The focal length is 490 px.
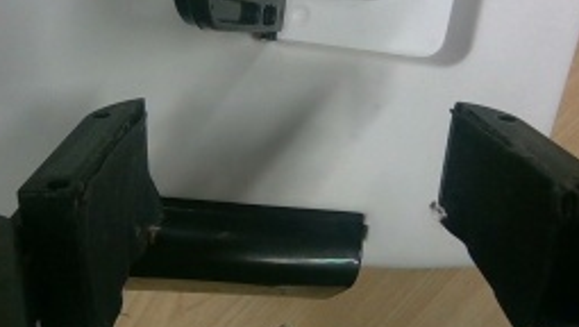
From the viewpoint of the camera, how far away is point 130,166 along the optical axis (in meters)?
0.085

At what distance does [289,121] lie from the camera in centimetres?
13.2

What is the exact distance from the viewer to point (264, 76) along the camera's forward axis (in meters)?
0.127

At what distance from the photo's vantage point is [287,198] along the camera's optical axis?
5.45 inches

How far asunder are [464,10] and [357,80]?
3.5cm

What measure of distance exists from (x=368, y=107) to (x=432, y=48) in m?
0.025

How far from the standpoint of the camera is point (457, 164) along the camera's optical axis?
3.79 inches

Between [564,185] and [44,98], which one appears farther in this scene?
[44,98]

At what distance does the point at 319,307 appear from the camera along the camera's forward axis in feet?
0.588

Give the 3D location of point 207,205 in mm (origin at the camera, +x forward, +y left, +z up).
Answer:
(134, 22, -11)

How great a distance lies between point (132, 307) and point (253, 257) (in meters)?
0.058

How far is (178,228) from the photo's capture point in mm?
131

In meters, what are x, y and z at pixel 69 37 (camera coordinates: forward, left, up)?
(0.116, 0.054, 0.031)

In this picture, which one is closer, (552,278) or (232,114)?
(552,278)

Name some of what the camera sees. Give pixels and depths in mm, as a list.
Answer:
- lid (53, 19): 114 mm

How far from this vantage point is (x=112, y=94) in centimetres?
12.2

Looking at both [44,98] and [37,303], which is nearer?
[37,303]

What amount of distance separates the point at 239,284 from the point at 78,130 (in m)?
0.075
